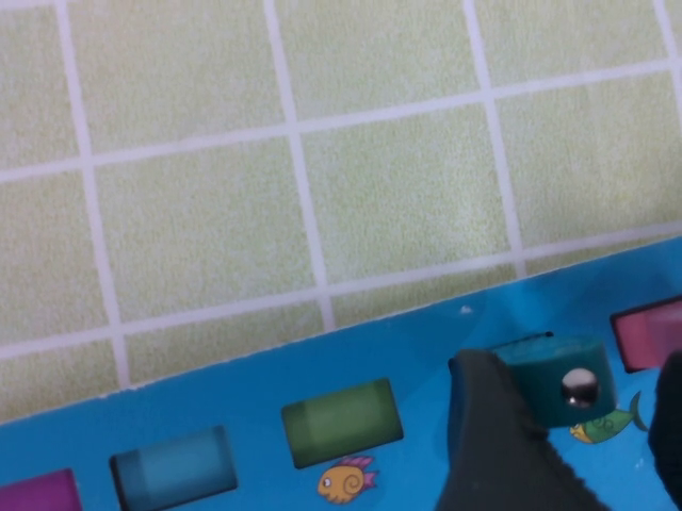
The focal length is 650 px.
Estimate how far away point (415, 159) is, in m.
0.161
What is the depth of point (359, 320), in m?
0.155
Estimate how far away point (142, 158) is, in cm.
15.7
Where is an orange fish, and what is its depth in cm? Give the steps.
Position in the image: (346, 479)
Endpoints: (320, 494), (365, 469)
Size in the image = sqrt((365 - 320)^2 + (494 - 469)^2) = 51 px
Actual size: about 1.1 cm
Depth = focal length * actual size / size in the image = 650 * 1.1 / 51 = 14.0 cm
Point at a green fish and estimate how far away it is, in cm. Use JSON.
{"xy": [600, 430], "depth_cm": 14.6}
